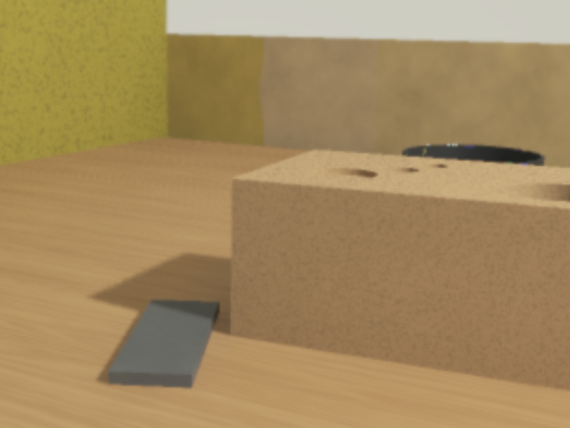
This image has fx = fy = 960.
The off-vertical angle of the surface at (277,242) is 0 deg.
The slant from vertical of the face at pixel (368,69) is 0 deg.
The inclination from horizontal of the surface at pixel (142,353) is 0 deg.
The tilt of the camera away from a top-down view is 78 deg.
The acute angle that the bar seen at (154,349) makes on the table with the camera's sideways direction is 88 deg.
